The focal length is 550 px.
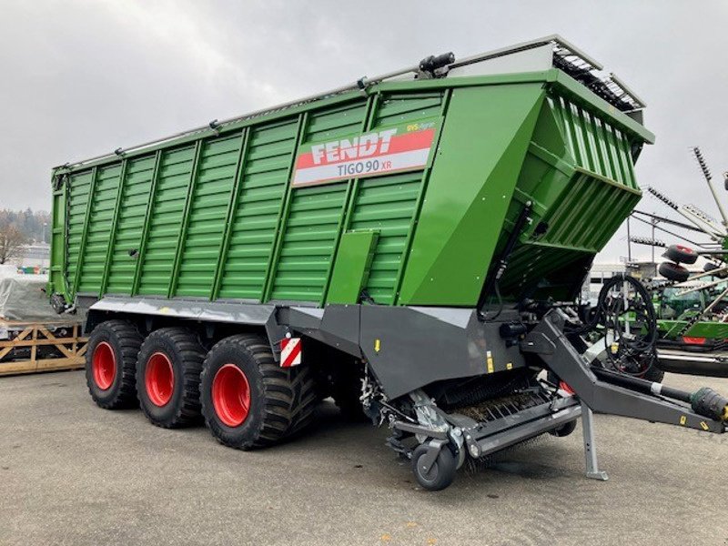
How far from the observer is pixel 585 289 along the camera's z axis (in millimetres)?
7809

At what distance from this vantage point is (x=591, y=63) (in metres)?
4.61

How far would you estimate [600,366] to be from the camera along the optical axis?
4.86 m

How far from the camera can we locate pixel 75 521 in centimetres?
377

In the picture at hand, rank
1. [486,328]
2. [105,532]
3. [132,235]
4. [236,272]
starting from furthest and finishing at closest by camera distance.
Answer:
[132,235]
[236,272]
[486,328]
[105,532]

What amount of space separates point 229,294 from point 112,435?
78.8 inches

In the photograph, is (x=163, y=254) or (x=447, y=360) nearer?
(x=447, y=360)

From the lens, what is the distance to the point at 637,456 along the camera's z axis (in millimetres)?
5426

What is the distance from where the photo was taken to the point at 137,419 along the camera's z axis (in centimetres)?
680

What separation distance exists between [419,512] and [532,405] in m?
1.78

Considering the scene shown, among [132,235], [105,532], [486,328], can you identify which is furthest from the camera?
[132,235]

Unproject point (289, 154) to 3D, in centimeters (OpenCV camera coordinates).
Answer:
(-74, -119, 552)

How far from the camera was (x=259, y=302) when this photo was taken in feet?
18.2

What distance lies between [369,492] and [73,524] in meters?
2.11

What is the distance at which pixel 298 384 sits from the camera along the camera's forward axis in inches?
208

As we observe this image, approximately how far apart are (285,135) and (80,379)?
21.6 ft

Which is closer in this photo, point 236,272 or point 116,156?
point 236,272

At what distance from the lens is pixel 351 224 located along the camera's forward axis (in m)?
4.90

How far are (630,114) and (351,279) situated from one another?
324 cm

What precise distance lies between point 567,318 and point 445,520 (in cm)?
242

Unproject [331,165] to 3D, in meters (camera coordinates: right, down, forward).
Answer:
(-0.30, -1.00, 5.10)

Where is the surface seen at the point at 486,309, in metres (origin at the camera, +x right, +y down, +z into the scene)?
(1.02, 0.31, 4.61)

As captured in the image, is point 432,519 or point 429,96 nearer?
point 432,519
